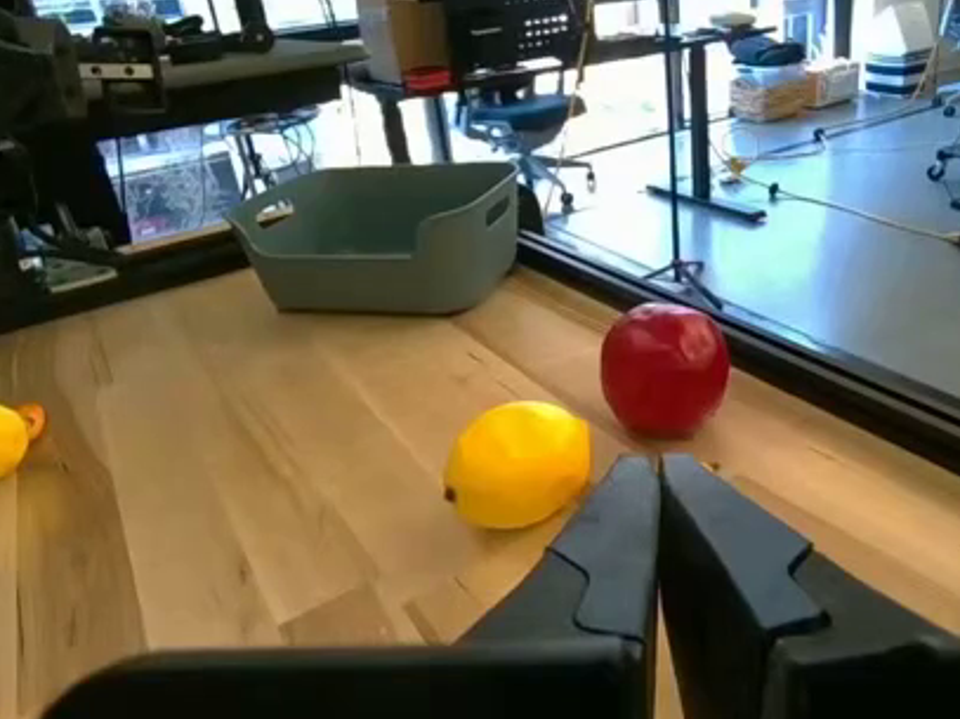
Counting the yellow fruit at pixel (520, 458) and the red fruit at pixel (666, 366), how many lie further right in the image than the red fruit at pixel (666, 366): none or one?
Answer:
None.
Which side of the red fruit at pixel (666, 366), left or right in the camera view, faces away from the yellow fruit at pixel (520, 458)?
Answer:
Right.
